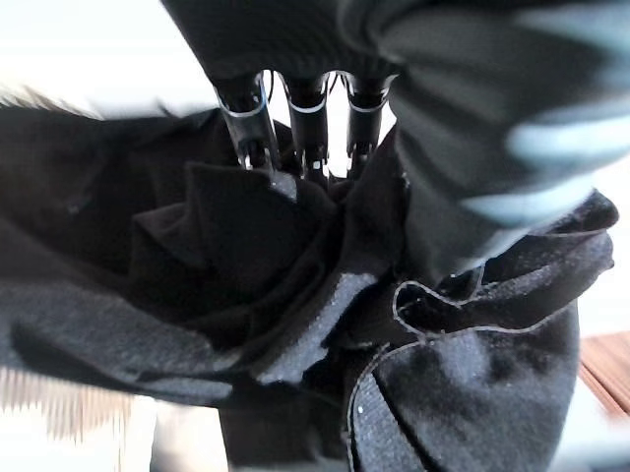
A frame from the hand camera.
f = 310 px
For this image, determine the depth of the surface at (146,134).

~229 millimeters

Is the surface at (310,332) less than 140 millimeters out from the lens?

yes

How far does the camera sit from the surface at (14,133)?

~226 millimeters

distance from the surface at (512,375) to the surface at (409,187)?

~66 millimeters

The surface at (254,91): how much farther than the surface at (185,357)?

~25 millimeters

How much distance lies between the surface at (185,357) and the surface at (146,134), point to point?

~209 millimeters

